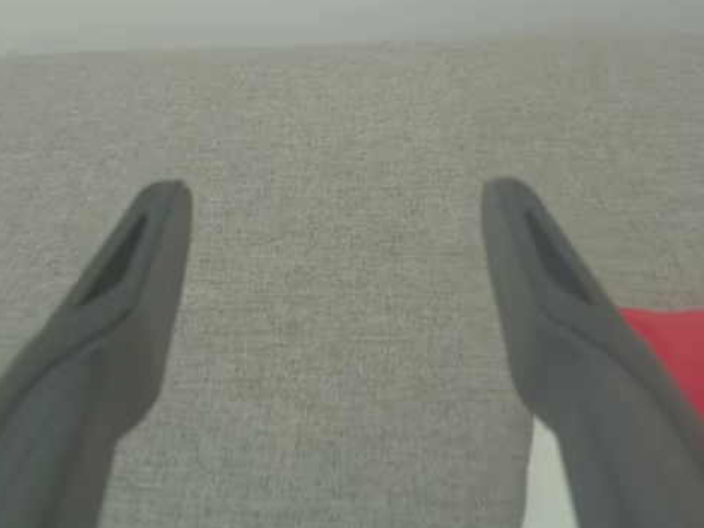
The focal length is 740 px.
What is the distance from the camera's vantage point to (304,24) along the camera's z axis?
0.584m

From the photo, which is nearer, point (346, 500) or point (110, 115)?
point (346, 500)

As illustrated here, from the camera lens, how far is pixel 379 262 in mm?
244

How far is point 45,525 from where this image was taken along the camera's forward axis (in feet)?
0.222

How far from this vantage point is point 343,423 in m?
0.202

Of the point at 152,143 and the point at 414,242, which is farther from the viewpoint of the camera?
the point at 152,143

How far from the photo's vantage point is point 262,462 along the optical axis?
0.644 feet

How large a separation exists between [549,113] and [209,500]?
208mm

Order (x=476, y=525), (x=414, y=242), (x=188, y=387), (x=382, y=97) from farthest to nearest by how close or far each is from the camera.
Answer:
(x=382, y=97) > (x=414, y=242) > (x=188, y=387) > (x=476, y=525)

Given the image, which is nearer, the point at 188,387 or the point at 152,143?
the point at 188,387

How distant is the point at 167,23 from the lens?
1.949 feet

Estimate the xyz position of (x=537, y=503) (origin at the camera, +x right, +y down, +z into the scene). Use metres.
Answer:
(0.044, 0.056, 0.182)

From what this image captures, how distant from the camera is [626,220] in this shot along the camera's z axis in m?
0.249

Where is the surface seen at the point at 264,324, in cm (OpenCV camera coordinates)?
(-2.6, 1.8, 22.8)

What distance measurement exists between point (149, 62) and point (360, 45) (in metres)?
0.116

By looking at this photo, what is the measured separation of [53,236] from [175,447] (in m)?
0.106

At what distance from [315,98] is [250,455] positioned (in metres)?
0.186

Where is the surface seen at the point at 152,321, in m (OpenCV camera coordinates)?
(-0.023, 0.007, 0.089)

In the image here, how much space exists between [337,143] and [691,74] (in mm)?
172

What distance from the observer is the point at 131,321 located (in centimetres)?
8.3

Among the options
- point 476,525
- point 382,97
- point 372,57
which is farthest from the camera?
point 372,57

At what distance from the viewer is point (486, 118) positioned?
0.308 meters

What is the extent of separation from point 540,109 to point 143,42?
0.412 meters
